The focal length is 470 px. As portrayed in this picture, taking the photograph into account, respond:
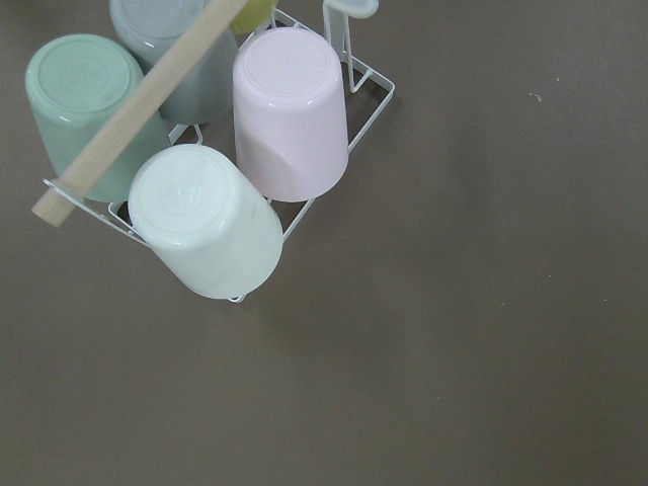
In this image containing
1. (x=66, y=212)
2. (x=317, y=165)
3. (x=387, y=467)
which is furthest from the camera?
(x=387, y=467)

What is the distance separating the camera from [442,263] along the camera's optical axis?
1.259ft

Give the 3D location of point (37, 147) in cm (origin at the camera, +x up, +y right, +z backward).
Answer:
(8.3, -24.1, -39.5)

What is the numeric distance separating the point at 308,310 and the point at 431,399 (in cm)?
11.7

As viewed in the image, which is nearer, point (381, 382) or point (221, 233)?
point (221, 233)

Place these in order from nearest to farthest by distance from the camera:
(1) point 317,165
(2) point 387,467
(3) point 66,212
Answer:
(3) point 66,212 < (1) point 317,165 < (2) point 387,467

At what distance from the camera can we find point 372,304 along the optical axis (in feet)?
1.235

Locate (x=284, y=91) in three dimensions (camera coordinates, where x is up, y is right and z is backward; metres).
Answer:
(0.077, -0.020, -0.235)

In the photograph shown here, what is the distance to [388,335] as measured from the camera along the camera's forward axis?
372mm

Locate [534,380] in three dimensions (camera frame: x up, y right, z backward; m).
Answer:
(-0.105, 0.164, -0.368)

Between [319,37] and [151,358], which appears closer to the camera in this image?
[319,37]

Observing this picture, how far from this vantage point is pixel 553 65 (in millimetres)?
419

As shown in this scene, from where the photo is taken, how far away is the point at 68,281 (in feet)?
1.228

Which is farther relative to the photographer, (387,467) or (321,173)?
(387,467)

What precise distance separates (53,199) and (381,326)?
0.248 metres

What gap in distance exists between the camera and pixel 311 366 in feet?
1.202

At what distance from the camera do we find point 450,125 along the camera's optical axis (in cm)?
40.7

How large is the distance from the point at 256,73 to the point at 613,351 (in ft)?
1.123

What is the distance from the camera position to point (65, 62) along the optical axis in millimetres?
235

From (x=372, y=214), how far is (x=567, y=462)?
24.2 cm

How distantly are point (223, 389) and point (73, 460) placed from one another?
0.397 feet

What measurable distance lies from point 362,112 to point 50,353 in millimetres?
319

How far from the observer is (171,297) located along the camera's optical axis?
374 mm
